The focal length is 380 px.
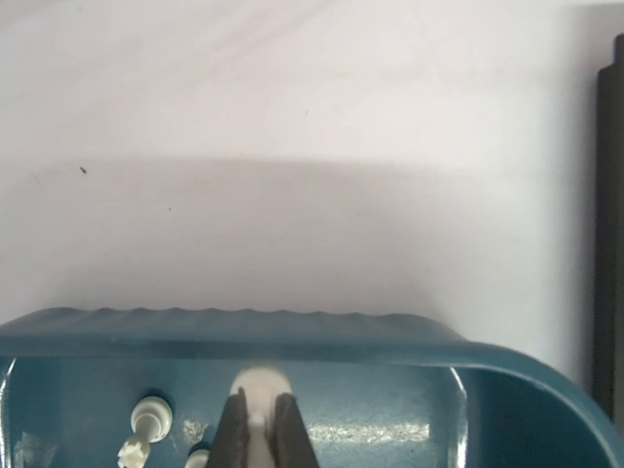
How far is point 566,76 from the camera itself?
6.74 inches

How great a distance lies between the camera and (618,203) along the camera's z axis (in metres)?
0.159

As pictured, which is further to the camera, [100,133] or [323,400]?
[323,400]

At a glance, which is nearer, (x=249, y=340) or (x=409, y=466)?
(x=249, y=340)

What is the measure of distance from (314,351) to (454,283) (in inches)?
3.64

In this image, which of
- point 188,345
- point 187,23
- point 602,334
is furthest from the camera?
point 602,334

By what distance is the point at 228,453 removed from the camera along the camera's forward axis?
0.075 m

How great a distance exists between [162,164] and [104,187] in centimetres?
2.8

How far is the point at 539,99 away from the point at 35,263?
23.1cm

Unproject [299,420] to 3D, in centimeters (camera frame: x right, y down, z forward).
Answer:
(-0.4, 3.8, 8.7)

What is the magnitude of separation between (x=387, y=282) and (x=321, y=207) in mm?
43

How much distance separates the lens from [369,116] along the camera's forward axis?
16.6 cm

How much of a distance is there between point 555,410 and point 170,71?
0.589 feet

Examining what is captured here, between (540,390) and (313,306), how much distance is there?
8.4cm

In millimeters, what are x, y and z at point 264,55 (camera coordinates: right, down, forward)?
(-21, -73, 158)

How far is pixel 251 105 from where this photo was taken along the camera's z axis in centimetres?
16.1

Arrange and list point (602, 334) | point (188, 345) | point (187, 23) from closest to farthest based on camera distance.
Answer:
point (188, 345) → point (187, 23) → point (602, 334)

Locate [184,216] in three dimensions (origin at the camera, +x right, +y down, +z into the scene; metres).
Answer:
(-0.058, -0.008, 0.164)

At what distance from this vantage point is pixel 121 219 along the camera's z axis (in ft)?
0.528

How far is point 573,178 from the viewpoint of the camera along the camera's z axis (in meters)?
0.176

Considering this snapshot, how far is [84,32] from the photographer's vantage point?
14.9 cm

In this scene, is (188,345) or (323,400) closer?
(188,345)

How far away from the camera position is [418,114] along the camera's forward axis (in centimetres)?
16.8
